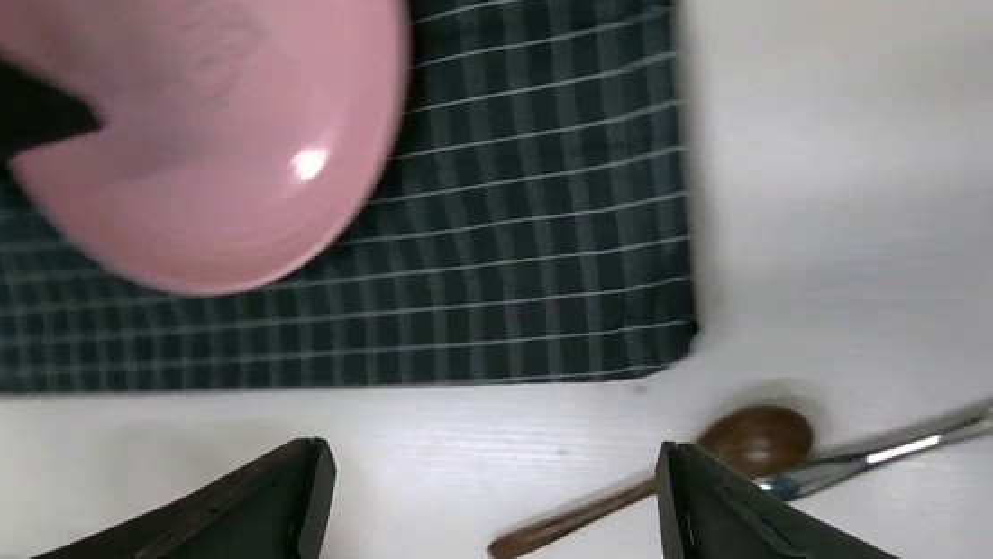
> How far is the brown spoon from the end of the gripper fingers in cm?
The brown spoon lies roughly 17.1 centimetres from the fingertips.
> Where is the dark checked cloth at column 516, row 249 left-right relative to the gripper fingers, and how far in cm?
The left/right displacement of the dark checked cloth relative to the tool tip is 0.4 centimetres right.
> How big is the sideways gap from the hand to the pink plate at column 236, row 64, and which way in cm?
Seen from the wrist camera, the pink plate is offset from the fingertips by 11.7 centimetres left.
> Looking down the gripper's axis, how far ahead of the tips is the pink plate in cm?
Along the gripper's pointing direction, the pink plate lies ahead of the fingertips by 21.3 centimetres.
